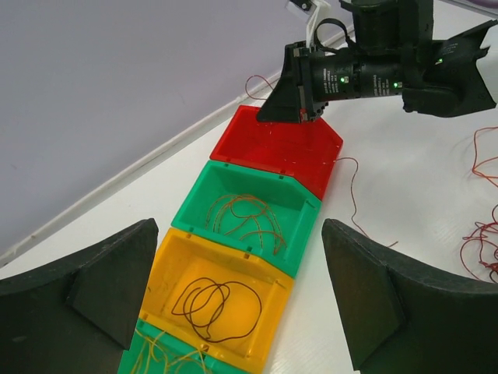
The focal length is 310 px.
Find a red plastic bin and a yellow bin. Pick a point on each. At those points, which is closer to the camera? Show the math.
Red plastic bin: at (299, 151), depth ≈ 53.0 cm
Yellow bin: at (215, 296), depth ≈ 43.5 cm
Comparison: 43.5 < 53.0
Closer to the camera: yellow bin
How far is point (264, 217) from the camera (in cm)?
48.1
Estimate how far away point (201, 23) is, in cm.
51.5
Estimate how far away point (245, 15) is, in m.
0.55
